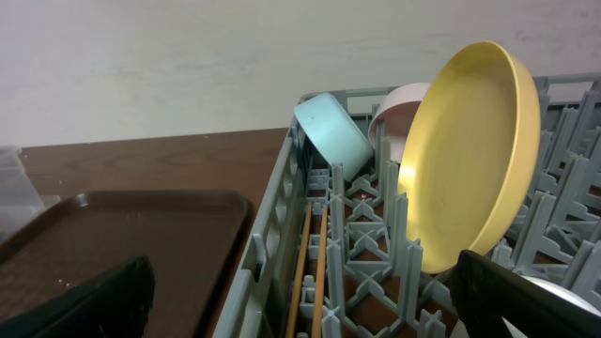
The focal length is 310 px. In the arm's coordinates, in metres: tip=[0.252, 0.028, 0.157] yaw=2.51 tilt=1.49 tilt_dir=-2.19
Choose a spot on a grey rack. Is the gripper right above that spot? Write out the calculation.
Grey rack: pixel (556, 226)
Going straight down, the gripper lands: below the picture
Error right in the picture ≈ 0.236 m
Error up in the picture ≈ 0.169 m
Picture right, in the arm's axes = (cos(yaw), sin(yaw)) = (cos(2.51), sin(2.51)) = (-0.807, 0.590)
Picture up, in the arm's axes = (-sin(yaw), cos(yaw)) = (-0.590, -0.807)
Move = error right × picture right + error up × picture up = 0.236 × (-0.807, 0.590) + 0.169 × (-0.590, -0.807) = (-0.290, 0.003) m
Target = tip + move = (0.252, 0.028) + (-0.290, 0.003) = (-0.038, 0.031) m
Length of the move = √((-0.290)² + 0.003²) = 0.290 m
Lined up (within 0.02 m)? 0.290 ≥ 0.02, so no
